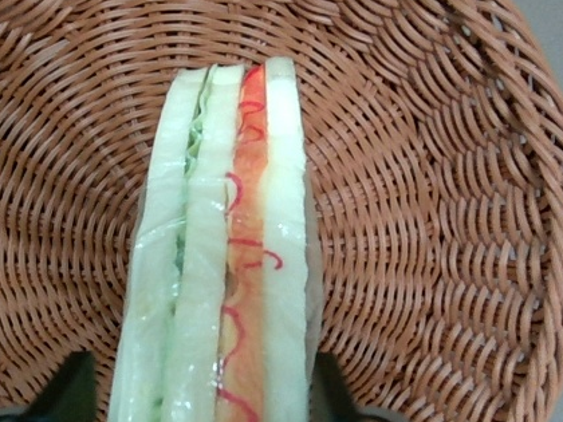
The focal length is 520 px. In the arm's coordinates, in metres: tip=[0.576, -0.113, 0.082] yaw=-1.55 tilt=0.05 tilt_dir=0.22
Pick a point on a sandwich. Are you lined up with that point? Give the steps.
Sandwich: pixel (215, 307)
Spot straight below the gripper: (206, 371)
Gap right in the image ≈ 0.005 m
Gap up in the image ≈ 0.028 m
Image right, in the arm's axes = (cos(yaw), sin(yaw)) = (cos(-1.55), sin(-1.55)) = (0.021, -1.000)
Image up, in the arm's axes = (-sin(yaw), cos(yaw)) = (1.000, 0.021)
Move = gap right × image right + gap up × image up = 0.005 × (0.021, -1.000) + 0.028 × (1.000, 0.021) = (0.028, -0.004) m
Target = tip + move = (0.576, -0.113) + (0.028, -0.004) = (0.604, -0.117) m
Distance to move = √(0.028² + (-0.004)²) = 0.028 m
Lined up (within 0.02 m)? 0.028 ≥ 0.02, so no
